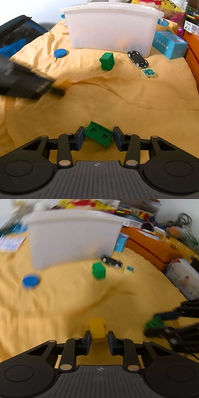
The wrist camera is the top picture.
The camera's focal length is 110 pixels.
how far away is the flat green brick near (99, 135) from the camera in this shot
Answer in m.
0.136 metres
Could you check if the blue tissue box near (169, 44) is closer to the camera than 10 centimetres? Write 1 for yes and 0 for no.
0
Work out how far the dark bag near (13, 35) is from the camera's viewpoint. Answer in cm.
67.1 centimetres
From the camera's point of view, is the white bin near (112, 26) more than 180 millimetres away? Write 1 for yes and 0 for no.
1
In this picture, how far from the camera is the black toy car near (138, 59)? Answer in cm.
25.4 centimetres
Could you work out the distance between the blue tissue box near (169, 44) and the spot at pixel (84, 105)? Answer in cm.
30.1 centimetres
